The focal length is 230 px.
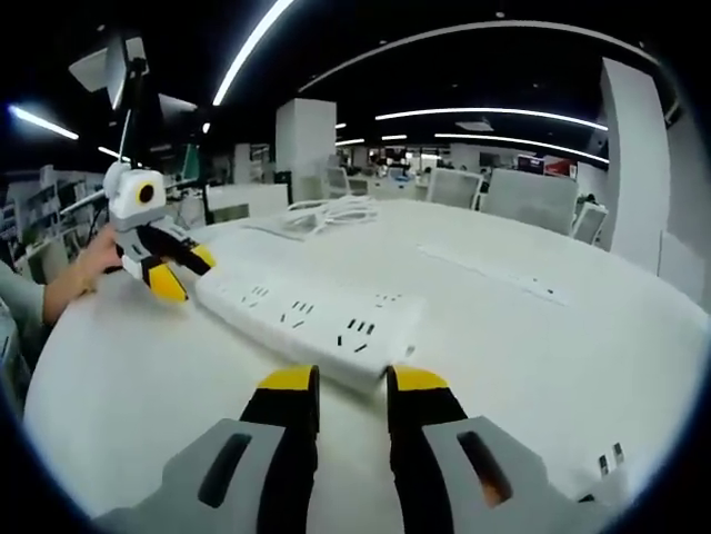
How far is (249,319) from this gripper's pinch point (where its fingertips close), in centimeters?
9.7

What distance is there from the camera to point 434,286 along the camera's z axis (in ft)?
0.83

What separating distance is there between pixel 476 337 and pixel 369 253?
211 millimetres

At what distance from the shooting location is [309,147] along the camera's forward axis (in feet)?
13.47

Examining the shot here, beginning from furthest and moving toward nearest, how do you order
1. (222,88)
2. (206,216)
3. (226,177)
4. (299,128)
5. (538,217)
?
(226,177) > (299,128) > (222,88) > (206,216) > (538,217)

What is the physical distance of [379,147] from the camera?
483.4 centimetres

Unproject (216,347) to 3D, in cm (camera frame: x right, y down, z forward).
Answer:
(-10.9, 6.4, 15.4)

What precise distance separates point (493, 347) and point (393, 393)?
0.383ft

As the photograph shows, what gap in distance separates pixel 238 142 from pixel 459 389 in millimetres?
5943

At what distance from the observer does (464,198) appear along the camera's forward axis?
61.98 inches

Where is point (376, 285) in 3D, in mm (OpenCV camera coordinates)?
(23, 21, 255)

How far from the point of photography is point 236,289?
19.0 centimetres

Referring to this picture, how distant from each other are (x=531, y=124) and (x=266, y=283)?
17.213 feet

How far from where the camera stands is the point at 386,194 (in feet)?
8.65

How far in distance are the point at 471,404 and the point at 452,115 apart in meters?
5.41

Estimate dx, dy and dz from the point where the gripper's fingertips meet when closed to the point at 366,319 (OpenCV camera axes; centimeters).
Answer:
(-0.4, -2.0, 2.7)

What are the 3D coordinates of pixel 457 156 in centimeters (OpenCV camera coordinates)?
(216.7, -233.1, 426.1)

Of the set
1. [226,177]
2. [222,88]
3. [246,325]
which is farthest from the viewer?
[226,177]

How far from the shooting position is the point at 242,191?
181.8cm

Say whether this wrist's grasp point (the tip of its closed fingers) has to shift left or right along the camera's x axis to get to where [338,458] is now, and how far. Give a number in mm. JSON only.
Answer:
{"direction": "left", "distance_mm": 19}

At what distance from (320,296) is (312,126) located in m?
4.83

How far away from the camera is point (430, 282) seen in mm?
261

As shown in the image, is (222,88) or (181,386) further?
(222,88)

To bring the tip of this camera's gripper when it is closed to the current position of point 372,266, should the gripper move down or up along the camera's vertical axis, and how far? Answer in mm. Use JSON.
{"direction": "up", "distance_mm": 55}

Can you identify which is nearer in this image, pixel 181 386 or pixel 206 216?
pixel 181 386

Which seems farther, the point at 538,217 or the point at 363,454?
the point at 538,217

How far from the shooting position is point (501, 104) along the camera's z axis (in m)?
2.83
